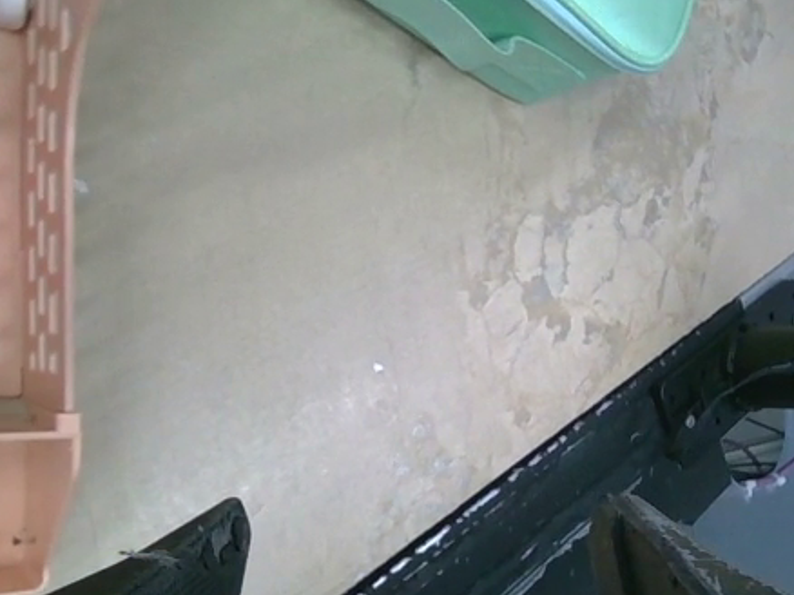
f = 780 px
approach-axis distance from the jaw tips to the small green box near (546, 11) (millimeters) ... 291
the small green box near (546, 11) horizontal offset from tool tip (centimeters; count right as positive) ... +4
